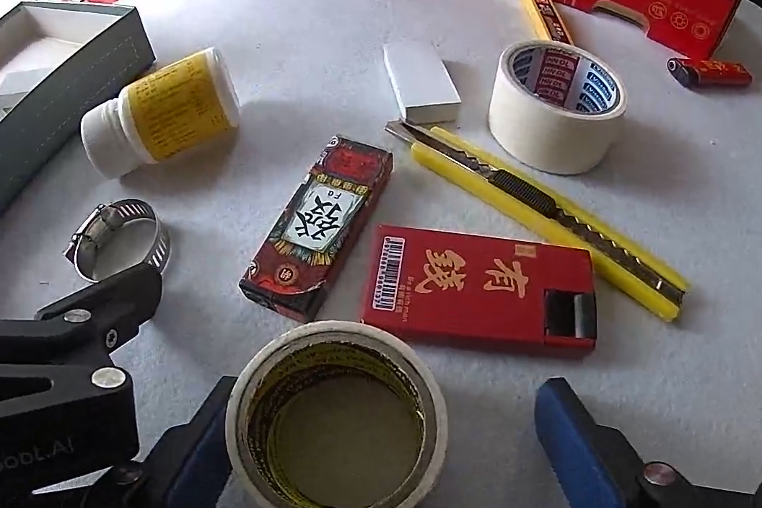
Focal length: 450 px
To be horizontally centred in the photo, the smaller tape roll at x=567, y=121 would need to move left.
The red box at x=434, y=283 lies, in relation to the smaller tape roll, on the left side of it in the image.
the on-screen vertical direction for getting the smaller tape roll to the red box at x=434, y=283 is down
